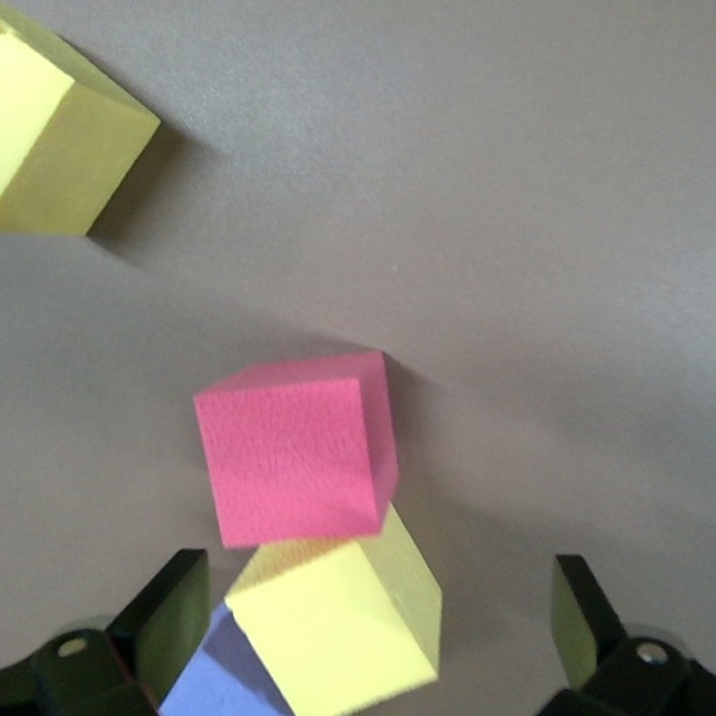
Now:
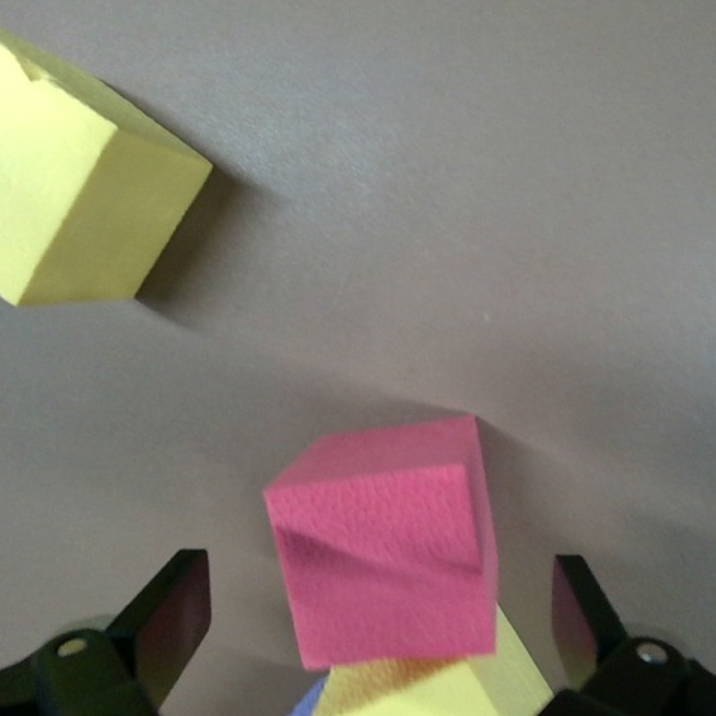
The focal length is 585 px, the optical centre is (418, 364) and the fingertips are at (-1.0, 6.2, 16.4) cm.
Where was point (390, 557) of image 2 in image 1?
[296, 453]
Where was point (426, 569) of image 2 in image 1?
[325, 464]
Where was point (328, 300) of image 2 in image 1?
[260, 246]
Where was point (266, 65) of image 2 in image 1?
[211, 34]
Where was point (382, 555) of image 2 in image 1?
[290, 452]
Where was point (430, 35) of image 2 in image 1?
[355, 20]
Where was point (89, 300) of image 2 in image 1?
[45, 233]
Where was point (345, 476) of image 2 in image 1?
[262, 386]
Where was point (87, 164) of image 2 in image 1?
[47, 111]
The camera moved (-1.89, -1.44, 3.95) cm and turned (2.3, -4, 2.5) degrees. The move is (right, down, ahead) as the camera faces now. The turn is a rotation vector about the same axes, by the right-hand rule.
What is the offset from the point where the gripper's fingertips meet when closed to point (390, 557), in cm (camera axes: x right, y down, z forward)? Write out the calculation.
Same point in image 1: (296, 453)
Lens distortion: small
Corrected for the turn = (296, 453) rotated by (-2.3, 4, -2.5) degrees = (342, 480)
Shift in y = 480 - 557 = -77 px
Pixels from centre = 480 - 364 = 116 px
Depth = (focal length * move down - pixels from centre * move ahead) / shift = (585 * (-1.44) - 116 * 3.95) / (-77) = (-842.4 - 458.2) / (-77) = -1300.6 / (-77) = 16.9 cm
Right of the camera = (x - centre x) * depth / focal length = (390 - 418) * 16.9 / 585 = -0.8 cm
Down from the camera = (y - centre y) * depth / focal length = (557 - 364) * 16.9 / 585 = 5.6 cm
From the fingertips = (right, down, depth) - fingertips = (-0.8, 5.6, 16.9) - (-1.0, 6.2, 16.4) = (0.2, -0.6, 0.5) cm
Between the fingers? maybe
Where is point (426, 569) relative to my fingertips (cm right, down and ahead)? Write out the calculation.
Same point in image 1: (325, 464)
Lens distortion: small
Corrected for the turn = (325, 464) rotated by (-2.3, 4, -2.5) degrees = (371, 490)
Shift in y = 490 - 569 = -79 px
Pixels from centre = 490 - 364 = 126 px
Depth = (focal length * move down - pixels from centre * move ahead) / shift = (585 * (-1.44) - 126 * 3.95) / (-79) = (-842.4 - 497.7) / (-79) = -1340.1 / (-79) = 17.0 cm
Right of the camera = (x - centre x) * depth / focal length = (426 - 418) * 17.0 / 585 = 0.2 cm
Down from the camera = (y - centre y) * depth / focal length = (569 - 364) * 17.0 / 585 = 6.0 cm
From the fingertips = (right, down, depth) - fingertips = (0.2, 6.0, 17.0) - (-1.0, 6.2, 16.4) = (1.2, -0.2, 0.6) cm
Between the fingers? maybe
